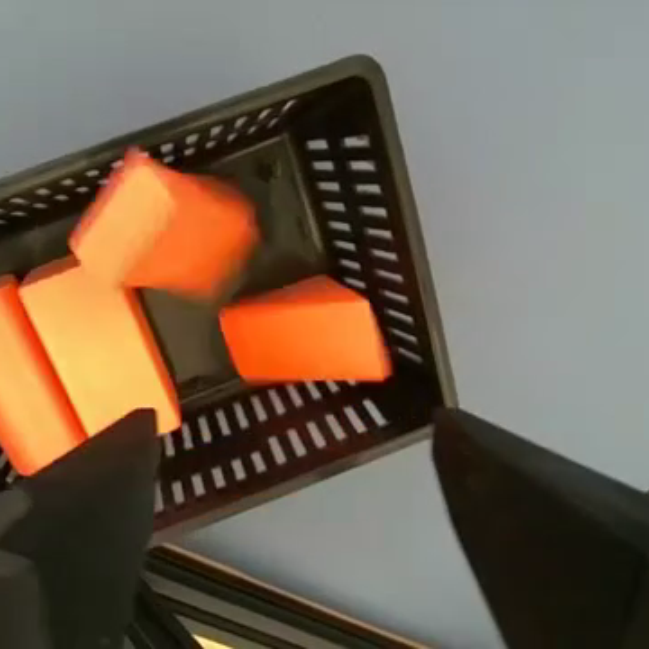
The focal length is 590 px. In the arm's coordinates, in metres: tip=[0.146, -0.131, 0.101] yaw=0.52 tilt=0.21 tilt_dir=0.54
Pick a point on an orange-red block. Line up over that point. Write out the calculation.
Orange-red block: at (301, 332)
Going straight down, the gripper lands at: (215, 292)
Offset right in the picture ≈ 0.025 m
Offset up in the picture ≈ -0.010 m
Picture right, in the arm's axes = (cos(yaw), sin(yaw)) = (cos(0.52), sin(0.52)) = (0.868, 0.497)
Picture up, in the arm's axes = (-sin(yaw), cos(yaw)) = (-0.497, 0.868)
Move = offset right × picture right + offset up × picture up = 0.025 × (0.868, 0.497) + (-0.010) × (-0.497, 0.868) = (0.027, 0.004) m
New position = tip + move = (0.146, -0.131) + (0.027, 0.004) = (0.173, -0.127) m
Length of the move = √(0.027² + 0.004²) = 0.027 m
Lined up before moving (within 0.02 m)? 0.027 ≥ 0.02, so no
